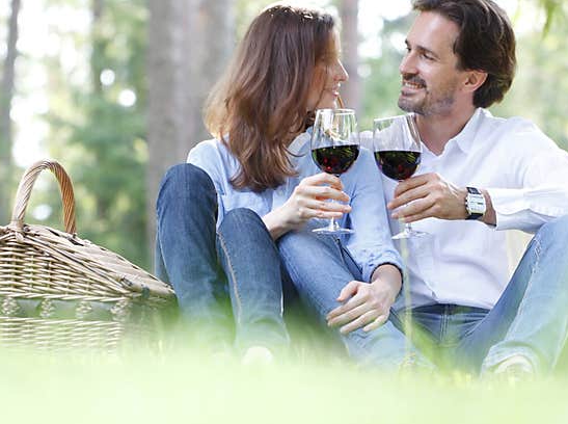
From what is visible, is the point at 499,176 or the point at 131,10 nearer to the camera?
the point at 499,176

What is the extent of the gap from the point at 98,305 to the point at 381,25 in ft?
52.3

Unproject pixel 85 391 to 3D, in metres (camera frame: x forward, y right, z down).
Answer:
(1.79, -0.34, 0.31)

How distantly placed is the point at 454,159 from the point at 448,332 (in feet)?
2.19

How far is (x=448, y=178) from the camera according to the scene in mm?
3693

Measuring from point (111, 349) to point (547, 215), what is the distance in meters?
1.41

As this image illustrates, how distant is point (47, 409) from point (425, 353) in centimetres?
161

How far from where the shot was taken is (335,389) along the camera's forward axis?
192 centimetres

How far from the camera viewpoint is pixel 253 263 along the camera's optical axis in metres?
3.03

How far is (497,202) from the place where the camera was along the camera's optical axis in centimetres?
322

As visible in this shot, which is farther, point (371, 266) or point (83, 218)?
point (83, 218)

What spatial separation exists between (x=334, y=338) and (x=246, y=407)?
58.2 inches

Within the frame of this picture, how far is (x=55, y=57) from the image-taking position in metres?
27.9

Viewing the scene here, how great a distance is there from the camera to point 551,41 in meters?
22.1

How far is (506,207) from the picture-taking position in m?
3.22

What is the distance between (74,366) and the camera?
7.11 ft

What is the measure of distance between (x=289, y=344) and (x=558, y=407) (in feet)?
4.19

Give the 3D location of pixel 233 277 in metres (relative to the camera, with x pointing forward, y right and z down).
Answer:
(3.07, -0.15, 0.20)

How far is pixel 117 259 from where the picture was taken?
3.36 metres

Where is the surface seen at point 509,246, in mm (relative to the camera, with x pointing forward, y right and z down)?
(3609, 792, 122)

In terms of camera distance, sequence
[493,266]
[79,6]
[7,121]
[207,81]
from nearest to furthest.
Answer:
[493,266] < [207,81] < [7,121] < [79,6]

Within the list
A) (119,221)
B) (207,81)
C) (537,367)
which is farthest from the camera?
(119,221)

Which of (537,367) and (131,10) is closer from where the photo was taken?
(537,367)
